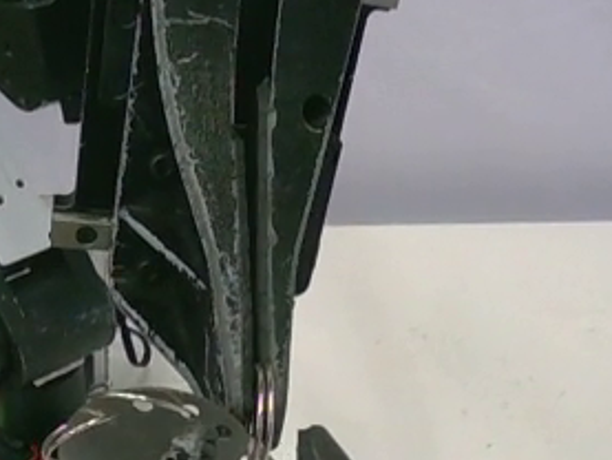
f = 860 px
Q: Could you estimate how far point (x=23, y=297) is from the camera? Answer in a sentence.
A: That's 19.3 inches.
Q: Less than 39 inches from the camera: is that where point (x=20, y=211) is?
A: yes
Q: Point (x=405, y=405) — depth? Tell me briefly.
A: 25.3 inches.
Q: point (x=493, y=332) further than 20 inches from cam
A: yes
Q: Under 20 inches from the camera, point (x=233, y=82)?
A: yes
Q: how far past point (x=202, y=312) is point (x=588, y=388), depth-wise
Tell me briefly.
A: About 18.7 inches further away.
